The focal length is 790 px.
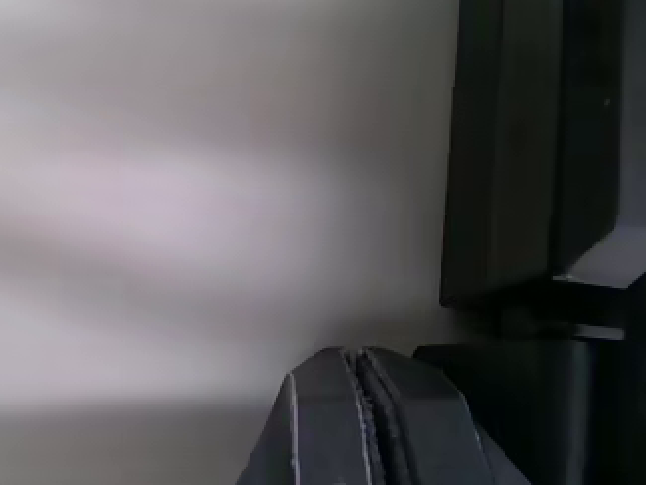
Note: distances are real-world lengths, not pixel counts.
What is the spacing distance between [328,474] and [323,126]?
0.186 ft

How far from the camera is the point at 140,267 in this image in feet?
0.328

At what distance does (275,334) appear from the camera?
103 mm

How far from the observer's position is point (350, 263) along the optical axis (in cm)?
10.8

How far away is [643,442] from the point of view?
76 millimetres

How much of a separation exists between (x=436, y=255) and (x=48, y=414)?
5.6cm

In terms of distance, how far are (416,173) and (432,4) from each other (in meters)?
0.026

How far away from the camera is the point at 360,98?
0.371ft

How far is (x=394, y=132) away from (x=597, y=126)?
0.124ft

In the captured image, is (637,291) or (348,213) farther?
(348,213)

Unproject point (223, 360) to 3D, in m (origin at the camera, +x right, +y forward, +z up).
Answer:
(-0.013, 0.100, -0.015)

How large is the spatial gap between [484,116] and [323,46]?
27 millimetres

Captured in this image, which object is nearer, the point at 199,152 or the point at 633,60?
the point at 633,60

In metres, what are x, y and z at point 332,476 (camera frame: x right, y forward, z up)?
(0.001, 0.067, -0.020)

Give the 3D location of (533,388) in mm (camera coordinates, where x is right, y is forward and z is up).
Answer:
(21, 78, -14)

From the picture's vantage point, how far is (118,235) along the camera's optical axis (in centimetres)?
10.0

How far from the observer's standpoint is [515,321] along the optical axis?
8.7 centimetres

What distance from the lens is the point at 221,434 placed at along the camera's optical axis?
9.8 centimetres

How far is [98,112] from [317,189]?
31mm

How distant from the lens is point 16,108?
0.100 metres
